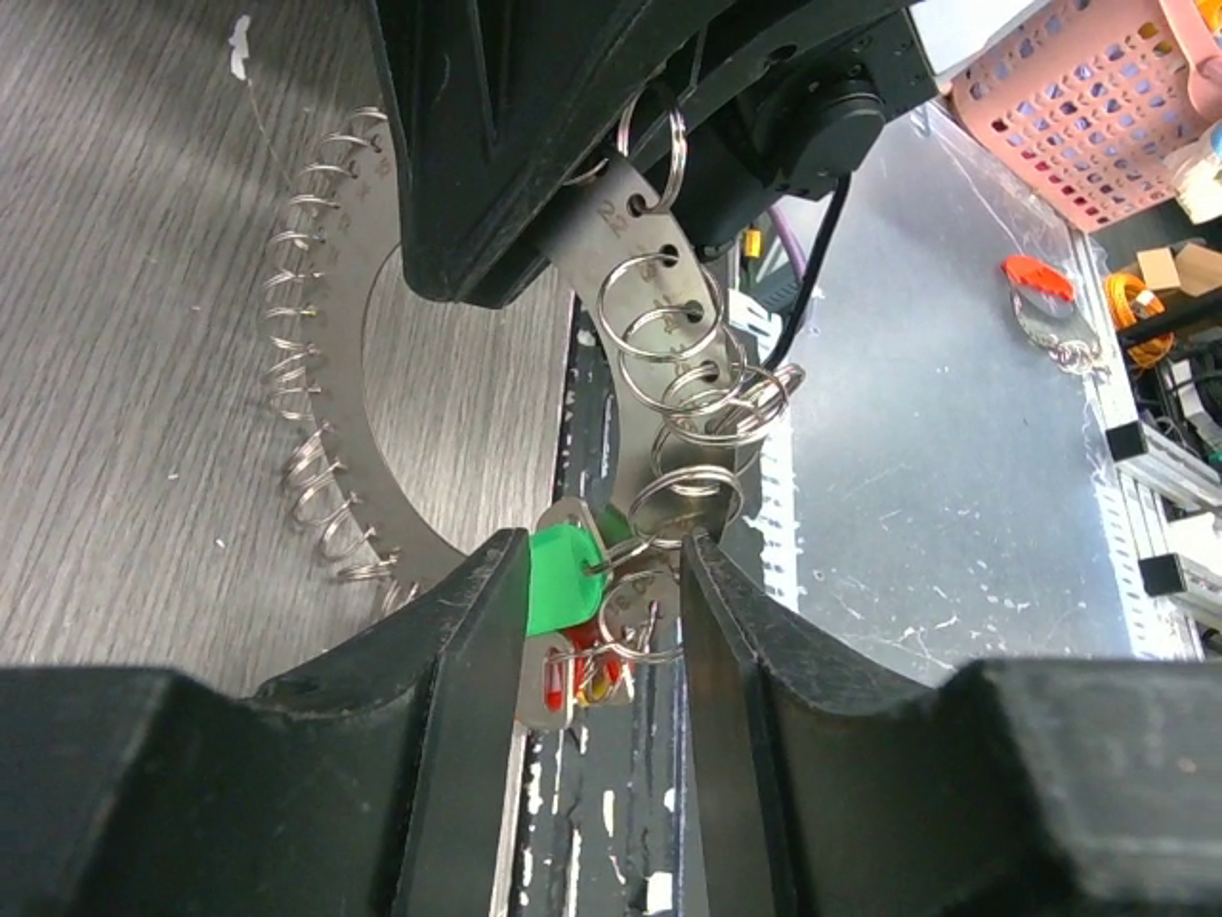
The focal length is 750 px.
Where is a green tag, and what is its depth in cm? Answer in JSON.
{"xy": [566, 597], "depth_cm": 16.2}
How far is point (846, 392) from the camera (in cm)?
42.5
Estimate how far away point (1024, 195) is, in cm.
70.4
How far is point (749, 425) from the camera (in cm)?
13.8
